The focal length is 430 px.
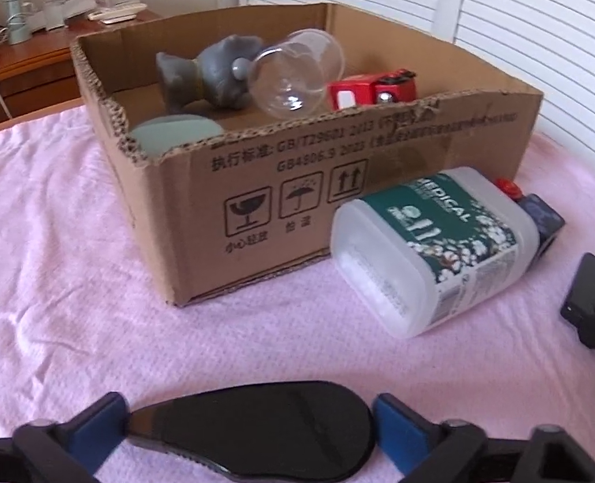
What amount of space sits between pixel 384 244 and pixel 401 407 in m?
0.07

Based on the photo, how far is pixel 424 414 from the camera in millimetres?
155

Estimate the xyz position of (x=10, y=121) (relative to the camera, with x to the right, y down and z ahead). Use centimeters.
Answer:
(-25.5, -11.9, 31.9)

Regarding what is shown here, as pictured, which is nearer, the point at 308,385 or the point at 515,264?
the point at 308,385

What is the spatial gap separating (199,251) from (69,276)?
7.8 centimetres

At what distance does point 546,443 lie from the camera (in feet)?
0.26

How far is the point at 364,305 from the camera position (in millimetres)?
194

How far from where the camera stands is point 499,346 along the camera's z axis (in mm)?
183

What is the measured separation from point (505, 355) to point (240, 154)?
146 millimetres

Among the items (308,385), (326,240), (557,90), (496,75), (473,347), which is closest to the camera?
(308,385)

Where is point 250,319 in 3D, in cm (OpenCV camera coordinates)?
(-2.0, 3.3, 18.1)

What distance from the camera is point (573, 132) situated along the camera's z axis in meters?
0.52

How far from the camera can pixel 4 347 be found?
0.506 feet

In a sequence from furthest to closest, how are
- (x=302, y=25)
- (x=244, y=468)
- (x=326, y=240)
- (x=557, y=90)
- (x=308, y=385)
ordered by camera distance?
(x=557, y=90)
(x=302, y=25)
(x=326, y=240)
(x=308, y=385)
(x=244, y=468)

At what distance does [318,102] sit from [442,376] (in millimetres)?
181

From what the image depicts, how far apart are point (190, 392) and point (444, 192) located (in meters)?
0.14

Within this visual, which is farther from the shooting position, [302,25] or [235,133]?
[302,25]

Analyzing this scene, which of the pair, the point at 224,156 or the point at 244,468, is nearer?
the point at 244,468

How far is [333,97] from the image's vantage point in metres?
0.27

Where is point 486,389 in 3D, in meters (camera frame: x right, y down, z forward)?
(0.083, 0.061, 0.165)

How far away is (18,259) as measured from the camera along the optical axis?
0.20 meters

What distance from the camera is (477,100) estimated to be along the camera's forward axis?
0.658 feet

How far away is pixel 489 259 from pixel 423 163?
63 mm
